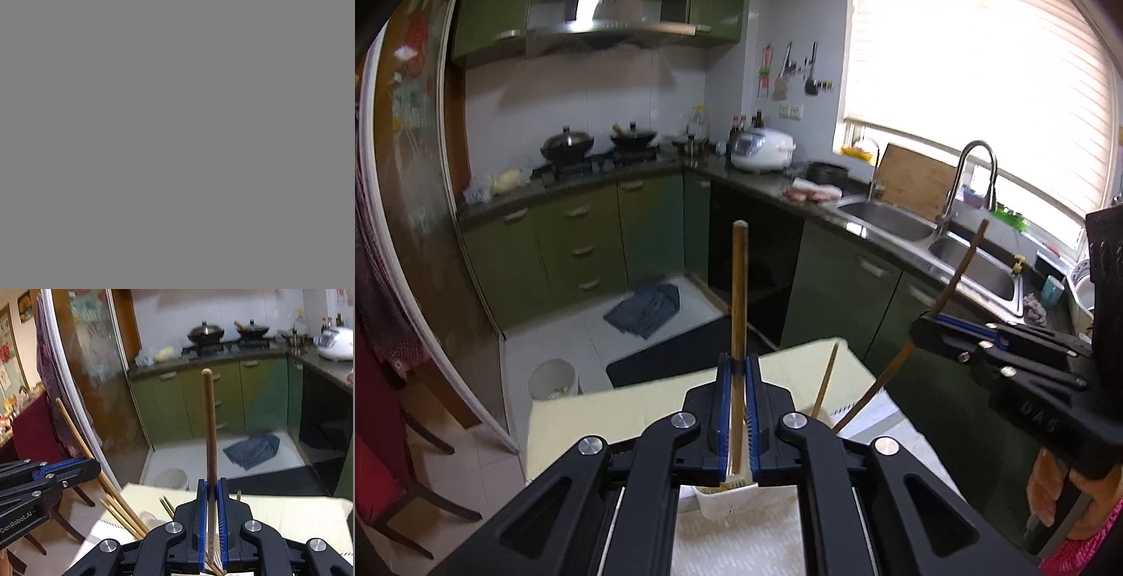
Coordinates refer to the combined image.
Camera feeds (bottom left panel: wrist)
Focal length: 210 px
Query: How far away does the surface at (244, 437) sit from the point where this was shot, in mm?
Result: 1851 mm.
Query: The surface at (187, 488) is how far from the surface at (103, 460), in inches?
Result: Around 22.0 in, point to point.
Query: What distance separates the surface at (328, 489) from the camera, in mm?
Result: It's 1020 mm away.
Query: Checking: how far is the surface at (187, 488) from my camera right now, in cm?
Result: Around 131.7 cm.
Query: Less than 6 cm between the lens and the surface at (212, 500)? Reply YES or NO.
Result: NO
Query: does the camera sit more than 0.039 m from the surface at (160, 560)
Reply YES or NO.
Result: YES
